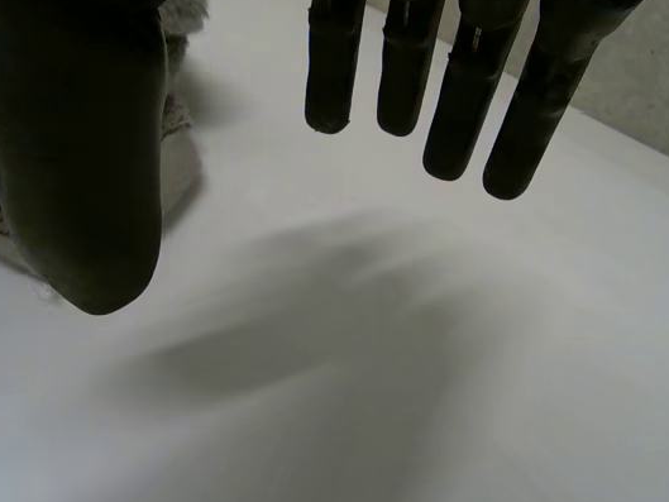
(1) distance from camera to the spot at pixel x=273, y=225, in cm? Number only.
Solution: 29
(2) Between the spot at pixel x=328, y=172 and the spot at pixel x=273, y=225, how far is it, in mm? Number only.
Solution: 79
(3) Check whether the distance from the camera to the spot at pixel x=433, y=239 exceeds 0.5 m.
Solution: no
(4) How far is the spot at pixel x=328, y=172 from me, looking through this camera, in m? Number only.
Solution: 0.35
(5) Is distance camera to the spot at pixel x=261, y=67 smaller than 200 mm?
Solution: no
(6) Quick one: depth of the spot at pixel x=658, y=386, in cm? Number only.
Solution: 26
